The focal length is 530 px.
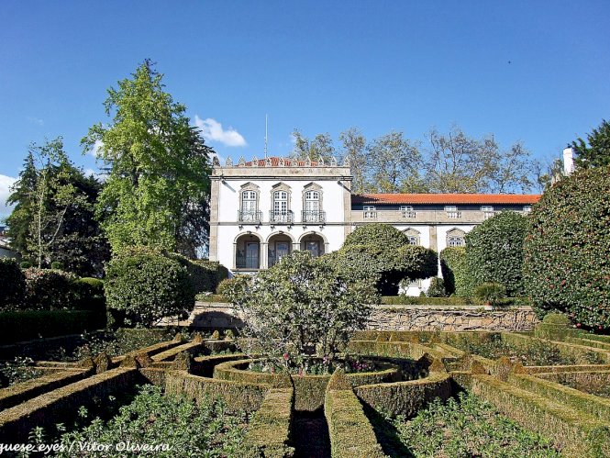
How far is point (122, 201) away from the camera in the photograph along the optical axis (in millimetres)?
31645

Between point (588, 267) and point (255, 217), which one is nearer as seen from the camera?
point (588, 267)

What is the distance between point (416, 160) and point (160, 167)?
2280cm

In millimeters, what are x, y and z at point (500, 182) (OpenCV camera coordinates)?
(16725, -4007, 45257)

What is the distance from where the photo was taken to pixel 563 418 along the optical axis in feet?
19.9

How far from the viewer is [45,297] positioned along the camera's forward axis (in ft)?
64.5

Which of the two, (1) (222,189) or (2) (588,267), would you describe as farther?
(1) (222,189)

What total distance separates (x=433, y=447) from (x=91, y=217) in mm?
34778

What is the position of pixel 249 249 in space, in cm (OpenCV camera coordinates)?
(-407, 147, 3827)

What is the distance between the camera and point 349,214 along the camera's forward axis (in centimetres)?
3597

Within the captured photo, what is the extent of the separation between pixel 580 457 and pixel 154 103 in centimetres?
3120

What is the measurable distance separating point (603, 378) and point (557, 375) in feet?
2.72

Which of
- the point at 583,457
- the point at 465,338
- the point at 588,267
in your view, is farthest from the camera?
the point at 465,338

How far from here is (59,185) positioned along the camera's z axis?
108 feet

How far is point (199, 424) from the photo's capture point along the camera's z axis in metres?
6.50

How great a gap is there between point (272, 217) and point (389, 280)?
462 inches

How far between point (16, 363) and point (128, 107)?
2416 cm

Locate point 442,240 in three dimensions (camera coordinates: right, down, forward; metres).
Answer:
(9.31, 0.74, 35.75)

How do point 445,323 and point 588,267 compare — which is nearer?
point 588,267

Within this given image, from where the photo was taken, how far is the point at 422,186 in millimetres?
44660

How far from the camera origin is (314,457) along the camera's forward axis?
6.06m

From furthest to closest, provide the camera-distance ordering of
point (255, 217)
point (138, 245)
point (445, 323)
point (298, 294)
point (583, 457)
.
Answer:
point (255, 217), point (138, 245), point (445, 323), point (298, 294), point (583, 457)

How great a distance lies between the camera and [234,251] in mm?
35955
